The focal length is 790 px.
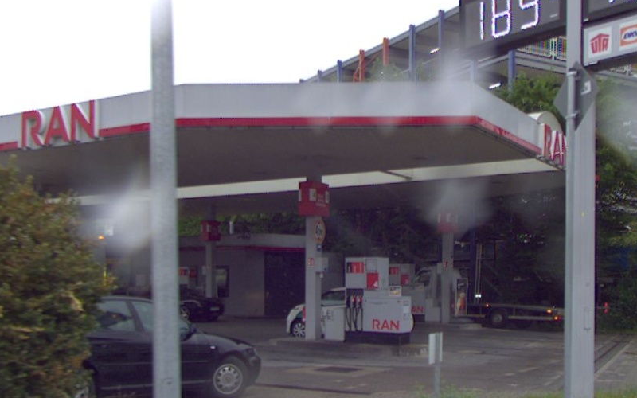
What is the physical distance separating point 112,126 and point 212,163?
473 centimetres

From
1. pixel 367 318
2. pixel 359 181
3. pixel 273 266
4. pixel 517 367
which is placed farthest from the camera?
pixel 273 266

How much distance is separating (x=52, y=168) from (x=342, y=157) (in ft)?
27.2

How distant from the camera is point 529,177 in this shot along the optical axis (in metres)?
24.7

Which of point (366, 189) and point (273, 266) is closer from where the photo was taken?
point (366, 189)

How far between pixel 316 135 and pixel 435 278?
1308cm

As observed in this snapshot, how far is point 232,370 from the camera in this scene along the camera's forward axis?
1087 cm

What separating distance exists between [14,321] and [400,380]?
8.35 meters

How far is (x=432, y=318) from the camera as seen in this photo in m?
27.2

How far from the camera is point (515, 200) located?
1197 inches

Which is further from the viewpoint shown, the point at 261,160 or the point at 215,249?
the point at 215,249

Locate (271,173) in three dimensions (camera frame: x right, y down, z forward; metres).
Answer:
(-1.37, -0.69, 23.72)

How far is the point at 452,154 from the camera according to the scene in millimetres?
20151

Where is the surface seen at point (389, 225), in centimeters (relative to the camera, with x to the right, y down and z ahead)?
(332, 121, 3699)

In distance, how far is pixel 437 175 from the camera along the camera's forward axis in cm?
2438

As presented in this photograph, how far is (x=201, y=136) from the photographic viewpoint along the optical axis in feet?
57.6

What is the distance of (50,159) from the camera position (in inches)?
821

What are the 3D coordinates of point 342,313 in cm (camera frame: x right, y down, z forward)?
(60, 267, 1909)

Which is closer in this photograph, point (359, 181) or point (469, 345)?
point (469, 345)

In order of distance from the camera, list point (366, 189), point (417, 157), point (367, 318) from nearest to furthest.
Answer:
point (367, 318) < point (417, 157) < point (366, 189)

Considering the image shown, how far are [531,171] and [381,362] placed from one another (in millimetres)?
9959

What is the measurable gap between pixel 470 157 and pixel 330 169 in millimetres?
4279

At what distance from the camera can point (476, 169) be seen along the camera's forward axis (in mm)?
23715
